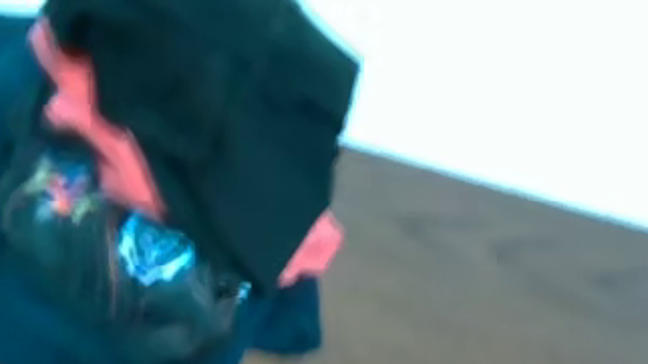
<question>The spot at pixel 407,49 vs the spot at pixel 129,159: how much deeper into the scene is the first? Report lengths in cm. A rough figure will do. Tell me briefly.</question>
<answer>Approximately 23cm.</answer>
<question>Estimate how far from the lens the spot at pixel 272,129 is. Report lengths in cm. A rough figure will do. Tell me briefly.</question>
<answer>I'd say 36cm.</answer>
<question>How much distance separates the camera from the spot at pixel 174,55? Report lengths in cm. A rough figure will do. Tell me briefly.</question>
<answer>It's about 35cm away.</answer>
<question>Distance between the spot at pixel 407,49 and the spot at pixel 121,266 please
Report lengths in cm. A rough figure will do. Tell me briefly.</question>
<answer>35cm or so.</answer>
<question>Now find how far the spot at pixel 300,45 is from the spot at pixel 129,159. Report lengths in cm. A rough figure will do. Tell me briefly.</question>
<answer>Looks like 12cm.</answer>
